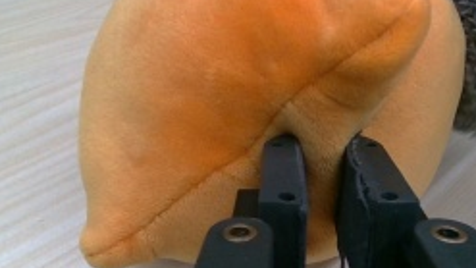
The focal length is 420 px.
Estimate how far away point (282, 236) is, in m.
0.08
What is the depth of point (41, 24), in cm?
26.9
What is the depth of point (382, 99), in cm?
9.6
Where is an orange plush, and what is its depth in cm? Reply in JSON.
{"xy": [282, 27], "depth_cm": 10.6}
